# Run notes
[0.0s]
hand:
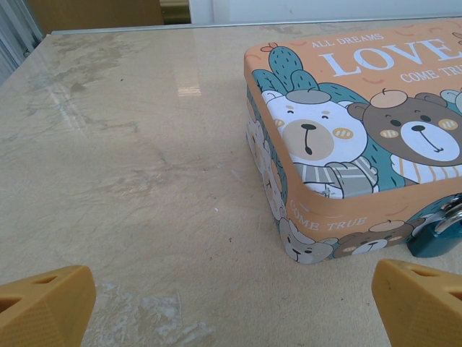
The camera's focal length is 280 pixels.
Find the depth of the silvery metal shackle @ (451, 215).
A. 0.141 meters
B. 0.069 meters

A

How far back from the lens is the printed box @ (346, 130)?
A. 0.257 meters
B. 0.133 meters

B

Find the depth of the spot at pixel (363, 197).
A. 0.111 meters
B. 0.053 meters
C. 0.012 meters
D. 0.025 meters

A

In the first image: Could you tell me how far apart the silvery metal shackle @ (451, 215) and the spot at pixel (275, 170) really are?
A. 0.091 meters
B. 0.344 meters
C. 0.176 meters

A

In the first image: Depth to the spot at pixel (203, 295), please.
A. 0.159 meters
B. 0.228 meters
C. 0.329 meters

A

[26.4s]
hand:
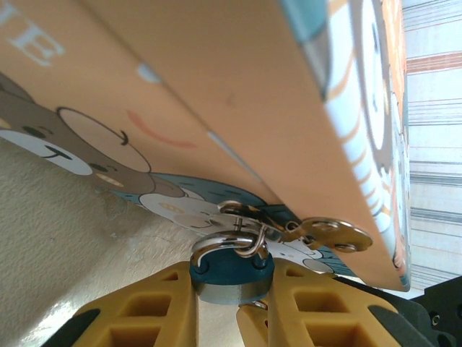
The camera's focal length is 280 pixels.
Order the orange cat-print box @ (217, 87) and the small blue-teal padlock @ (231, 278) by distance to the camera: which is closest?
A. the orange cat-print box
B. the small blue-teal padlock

A

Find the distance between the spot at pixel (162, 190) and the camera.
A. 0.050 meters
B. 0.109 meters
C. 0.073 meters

C

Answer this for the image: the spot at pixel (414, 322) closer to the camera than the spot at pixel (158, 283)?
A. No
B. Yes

A

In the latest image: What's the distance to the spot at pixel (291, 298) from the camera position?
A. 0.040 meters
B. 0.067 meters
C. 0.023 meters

B

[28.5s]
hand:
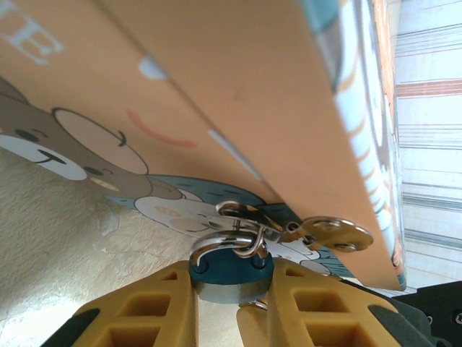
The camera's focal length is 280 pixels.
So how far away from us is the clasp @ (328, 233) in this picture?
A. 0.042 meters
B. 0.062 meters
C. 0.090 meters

B

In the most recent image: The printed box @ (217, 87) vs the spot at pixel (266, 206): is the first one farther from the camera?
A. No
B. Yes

A

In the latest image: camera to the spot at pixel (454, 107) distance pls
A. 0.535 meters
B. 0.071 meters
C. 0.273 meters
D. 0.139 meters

A

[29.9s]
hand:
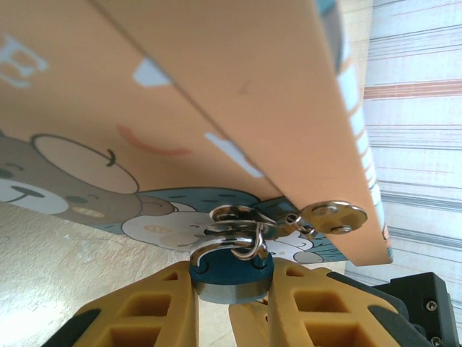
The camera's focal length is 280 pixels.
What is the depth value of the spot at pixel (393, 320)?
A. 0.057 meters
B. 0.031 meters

A

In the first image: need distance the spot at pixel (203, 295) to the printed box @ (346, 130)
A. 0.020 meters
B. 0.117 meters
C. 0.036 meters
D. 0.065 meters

B

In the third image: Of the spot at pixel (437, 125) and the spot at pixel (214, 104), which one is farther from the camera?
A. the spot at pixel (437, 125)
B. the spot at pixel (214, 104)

A

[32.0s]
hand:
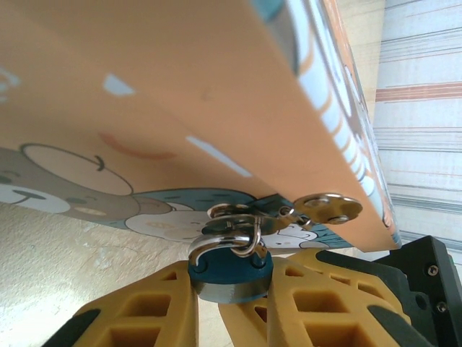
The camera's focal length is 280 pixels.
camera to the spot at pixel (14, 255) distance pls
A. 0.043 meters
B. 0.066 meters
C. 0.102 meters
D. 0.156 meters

C

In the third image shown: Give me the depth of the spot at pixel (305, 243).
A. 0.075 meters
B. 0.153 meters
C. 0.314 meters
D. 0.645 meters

A

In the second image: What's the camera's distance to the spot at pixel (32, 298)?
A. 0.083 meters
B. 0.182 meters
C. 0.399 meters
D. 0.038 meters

A

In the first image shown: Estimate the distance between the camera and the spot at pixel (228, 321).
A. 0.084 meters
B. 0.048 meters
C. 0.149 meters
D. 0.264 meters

C

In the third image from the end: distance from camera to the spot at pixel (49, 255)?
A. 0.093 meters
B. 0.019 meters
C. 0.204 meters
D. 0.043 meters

A

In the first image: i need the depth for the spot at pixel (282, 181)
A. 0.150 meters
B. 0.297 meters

A

